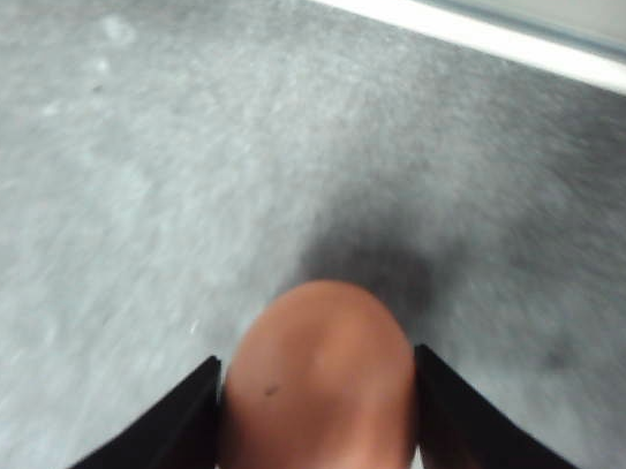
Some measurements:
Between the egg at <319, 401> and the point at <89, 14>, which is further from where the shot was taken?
the point at <89, 14>
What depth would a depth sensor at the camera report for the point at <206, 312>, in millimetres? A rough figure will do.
145 millimeters
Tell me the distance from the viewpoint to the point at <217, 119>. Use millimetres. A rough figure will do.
144 millimeters
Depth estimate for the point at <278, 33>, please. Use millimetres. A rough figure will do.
140 millimeters
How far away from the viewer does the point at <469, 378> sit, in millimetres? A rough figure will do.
133 millimeters
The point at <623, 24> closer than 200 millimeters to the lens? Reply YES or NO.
YES
